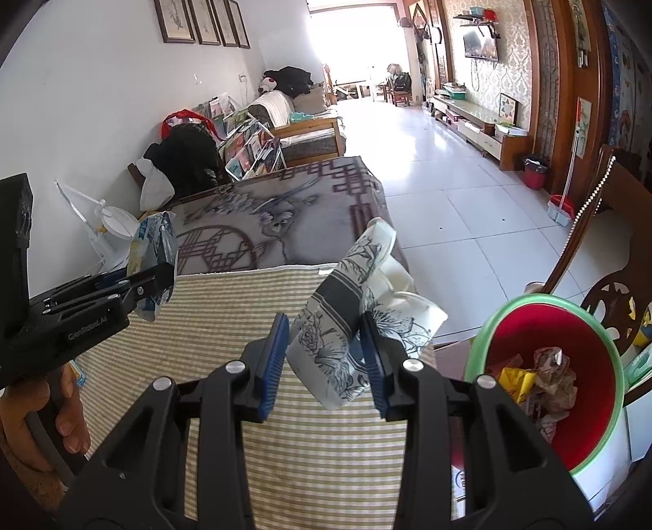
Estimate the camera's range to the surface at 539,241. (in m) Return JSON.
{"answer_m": 1.19}
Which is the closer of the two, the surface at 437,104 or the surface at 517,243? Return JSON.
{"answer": "surface at 517,243"}
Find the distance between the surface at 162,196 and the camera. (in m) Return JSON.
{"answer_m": 0.78}
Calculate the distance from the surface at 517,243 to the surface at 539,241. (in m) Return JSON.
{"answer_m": 0.19}
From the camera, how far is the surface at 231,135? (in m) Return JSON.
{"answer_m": 1.39}
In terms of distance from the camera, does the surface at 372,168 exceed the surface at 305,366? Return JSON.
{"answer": true}
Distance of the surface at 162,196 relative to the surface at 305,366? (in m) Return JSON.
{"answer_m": 0.93}
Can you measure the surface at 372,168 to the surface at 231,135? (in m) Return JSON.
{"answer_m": 1.36}
